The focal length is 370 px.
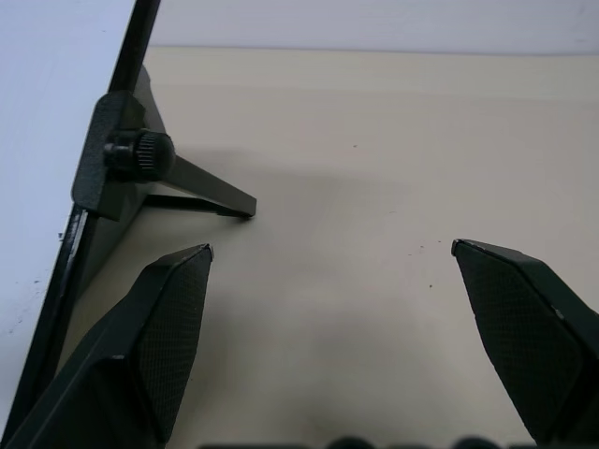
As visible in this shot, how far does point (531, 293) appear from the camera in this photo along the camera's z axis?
71 mm

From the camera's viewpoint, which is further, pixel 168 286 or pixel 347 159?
pixel 347 159

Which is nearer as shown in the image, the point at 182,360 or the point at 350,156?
the point at 182,360

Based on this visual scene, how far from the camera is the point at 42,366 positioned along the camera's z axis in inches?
3.81

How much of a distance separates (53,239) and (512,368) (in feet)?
0.401

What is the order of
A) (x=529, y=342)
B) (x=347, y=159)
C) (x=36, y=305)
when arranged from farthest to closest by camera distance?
1. (x=347, y=159)
2. (x=36, y=305)
3. (x=529, y=342)

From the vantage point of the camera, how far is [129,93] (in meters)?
0.110

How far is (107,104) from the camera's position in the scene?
0.357 ft

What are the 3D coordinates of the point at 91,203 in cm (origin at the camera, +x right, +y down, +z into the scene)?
(-5.6, -0.6, 10.1)

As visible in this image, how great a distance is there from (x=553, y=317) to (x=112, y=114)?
118 mm

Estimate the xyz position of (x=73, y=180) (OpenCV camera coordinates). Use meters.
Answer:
(-0.067, -0.013, 0.111)

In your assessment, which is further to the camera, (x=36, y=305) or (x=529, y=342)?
(x=36, y=305)

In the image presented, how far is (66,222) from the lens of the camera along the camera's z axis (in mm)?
107

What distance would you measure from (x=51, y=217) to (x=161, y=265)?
0.168 feet

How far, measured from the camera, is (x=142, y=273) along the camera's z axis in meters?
0.081

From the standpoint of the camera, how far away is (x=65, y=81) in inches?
4.78

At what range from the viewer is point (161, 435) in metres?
0.069

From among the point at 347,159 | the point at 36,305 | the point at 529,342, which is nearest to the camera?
the point at 529,342

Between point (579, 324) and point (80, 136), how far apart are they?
0.135 metres

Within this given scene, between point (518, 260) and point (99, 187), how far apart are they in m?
0.106

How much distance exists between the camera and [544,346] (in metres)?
0.067

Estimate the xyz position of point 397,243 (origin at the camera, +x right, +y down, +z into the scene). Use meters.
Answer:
(0.053, 0.010, 0.190)

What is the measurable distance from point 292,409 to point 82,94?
126mm
